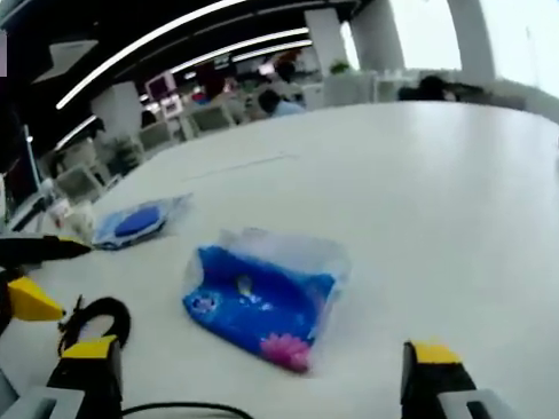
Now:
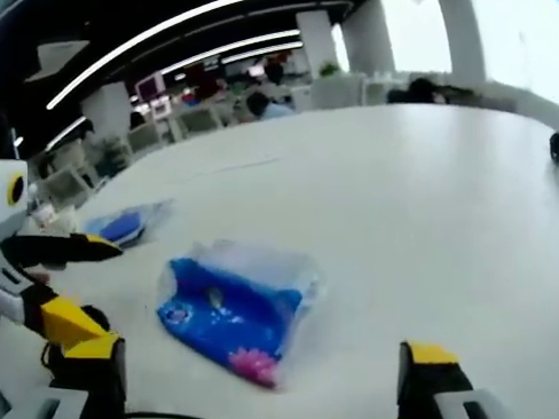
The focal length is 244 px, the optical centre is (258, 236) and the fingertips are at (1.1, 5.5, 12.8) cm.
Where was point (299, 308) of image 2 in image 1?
[332, 292]
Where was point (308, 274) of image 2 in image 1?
[334, 262]
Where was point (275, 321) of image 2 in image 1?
[306, 306]
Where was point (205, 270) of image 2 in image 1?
[236, 258]
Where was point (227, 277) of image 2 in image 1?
[258, 264]
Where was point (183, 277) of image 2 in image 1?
[211, 266]
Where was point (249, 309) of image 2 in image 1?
[279, 296]
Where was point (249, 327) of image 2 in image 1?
[279, 314]
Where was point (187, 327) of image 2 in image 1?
[214, 316]
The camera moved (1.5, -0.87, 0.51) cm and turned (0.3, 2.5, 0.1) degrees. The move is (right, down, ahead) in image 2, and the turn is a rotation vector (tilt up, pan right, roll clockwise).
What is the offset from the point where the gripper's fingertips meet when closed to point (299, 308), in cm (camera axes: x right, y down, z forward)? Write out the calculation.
In image 1: (332, 292)
Lens distortion: too large to triangulate
Depth ~ 15.3 cm
Right of the camera ~ 2.7 cm
Down from the camera ~ 4.7 cm
From the fingertips = (right, down, depth) - fingertips = (2.7, 4.7, 15.3) - (1.1, 5.5, 12.8) = (1.6, -0.8, 2.5) cm
Is that point where the fingertips would close? no
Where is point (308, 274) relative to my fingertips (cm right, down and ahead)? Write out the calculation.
In image 1: (334, 262)
Lens distortion: too large to triangulate
Depth ~ 16.6 cm
Right of the camera = (x - centre x) * depth / focal length = (308 - 258) * 16.6 / 244 = 3.4 cm
Down from the camera = (y - centre y) * depth / focal length = (274 - 236) * 16.6 / 244 = 2.6 cm
From the fingertips = (right, down, depth) - fingertips = (3.4, 2.6, 16.6) - (1.1, 5.5, 12.8) = (2.3, -2.9, 3.8) cm
Is that point where the fingertips would close? no
